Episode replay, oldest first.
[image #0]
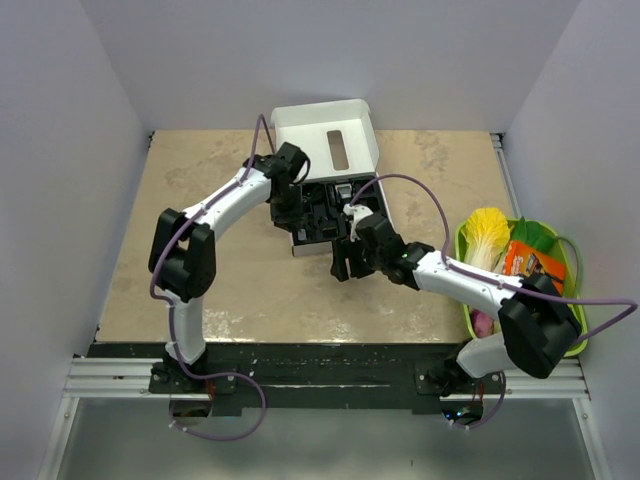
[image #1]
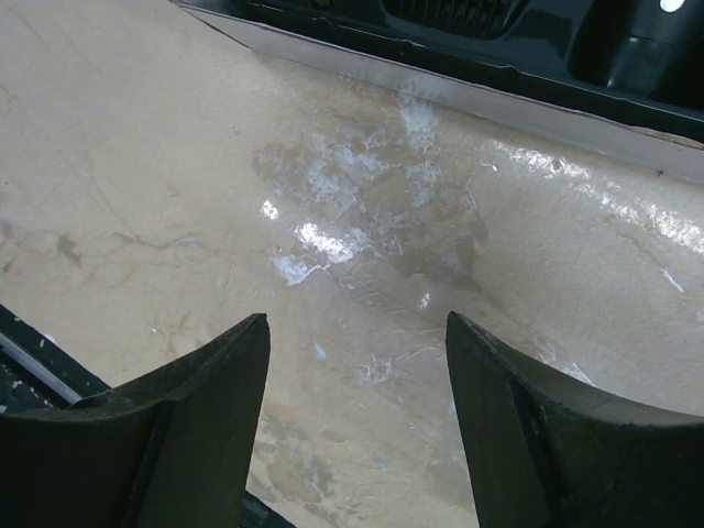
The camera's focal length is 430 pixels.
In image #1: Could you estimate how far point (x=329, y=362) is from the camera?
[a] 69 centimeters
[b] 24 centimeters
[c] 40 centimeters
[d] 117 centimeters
b

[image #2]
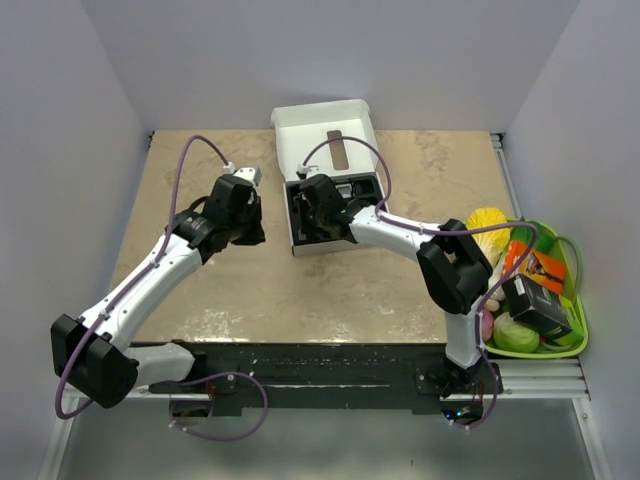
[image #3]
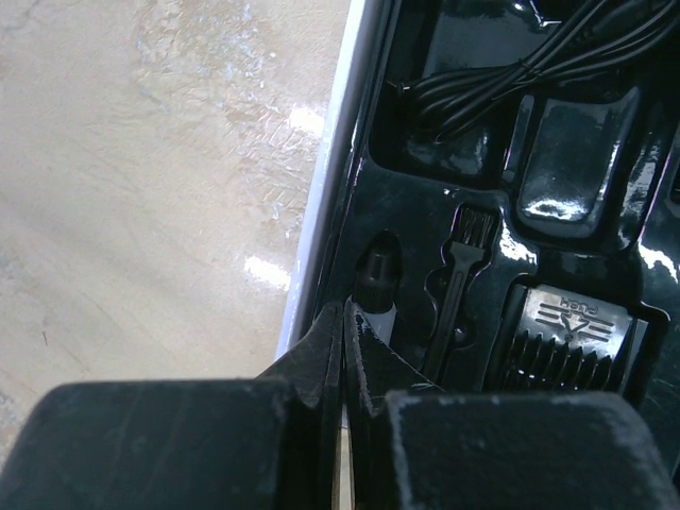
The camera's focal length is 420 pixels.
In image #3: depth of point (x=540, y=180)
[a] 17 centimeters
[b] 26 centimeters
a

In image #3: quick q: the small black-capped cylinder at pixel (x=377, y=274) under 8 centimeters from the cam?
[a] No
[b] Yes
a

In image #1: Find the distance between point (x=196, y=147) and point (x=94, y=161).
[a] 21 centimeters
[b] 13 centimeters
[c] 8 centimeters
c

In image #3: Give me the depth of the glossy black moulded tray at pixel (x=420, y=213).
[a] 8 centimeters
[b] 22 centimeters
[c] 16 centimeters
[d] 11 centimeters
c

